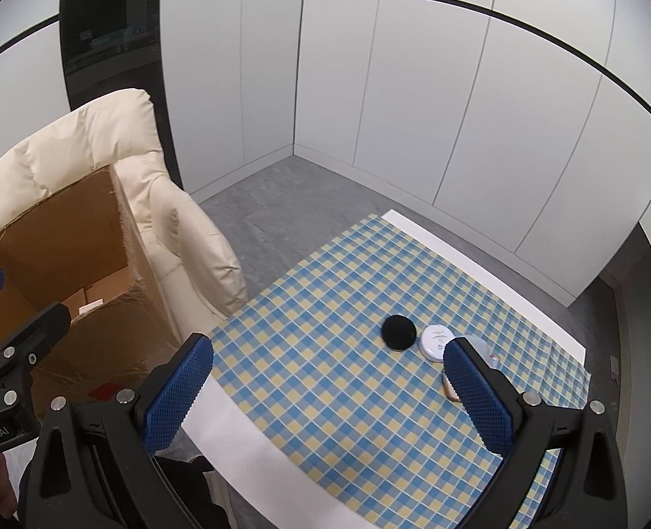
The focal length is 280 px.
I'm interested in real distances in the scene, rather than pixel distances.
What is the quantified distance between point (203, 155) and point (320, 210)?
61.5 cm

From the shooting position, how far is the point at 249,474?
24.0cm

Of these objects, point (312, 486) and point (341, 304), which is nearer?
point (312, 486)

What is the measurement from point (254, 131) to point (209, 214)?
0.486m

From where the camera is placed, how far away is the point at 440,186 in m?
1.167

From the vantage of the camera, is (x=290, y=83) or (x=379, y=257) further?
(x=290, y=83)

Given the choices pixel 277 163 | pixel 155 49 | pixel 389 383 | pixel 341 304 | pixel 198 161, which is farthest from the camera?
pixel 277 163

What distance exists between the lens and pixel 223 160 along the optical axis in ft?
4.029

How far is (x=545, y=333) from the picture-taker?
389 millimetres

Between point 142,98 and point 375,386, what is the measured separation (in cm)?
71.3

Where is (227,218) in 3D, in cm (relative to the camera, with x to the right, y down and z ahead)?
(-44.8, -20.8, 119.9)

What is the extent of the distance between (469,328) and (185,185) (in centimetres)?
123.1

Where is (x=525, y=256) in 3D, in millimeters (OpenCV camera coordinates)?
(939, -30, 1052)

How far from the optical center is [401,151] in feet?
3.895

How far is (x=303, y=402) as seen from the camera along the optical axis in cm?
30.8

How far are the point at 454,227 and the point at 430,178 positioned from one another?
27.1 centimetres

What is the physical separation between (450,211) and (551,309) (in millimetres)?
718

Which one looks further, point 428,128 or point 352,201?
point 352,201

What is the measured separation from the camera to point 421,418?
30.0 centimetres

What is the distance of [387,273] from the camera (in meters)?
0.455

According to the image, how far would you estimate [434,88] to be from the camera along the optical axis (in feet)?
2.944

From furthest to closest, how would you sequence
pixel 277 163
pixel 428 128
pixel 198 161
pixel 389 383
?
pixel 277 163 > pixel 198 161 > pixel 428 128 > pixel 389 383

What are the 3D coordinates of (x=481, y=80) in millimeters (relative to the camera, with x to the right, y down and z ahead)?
(594, -693, 753)
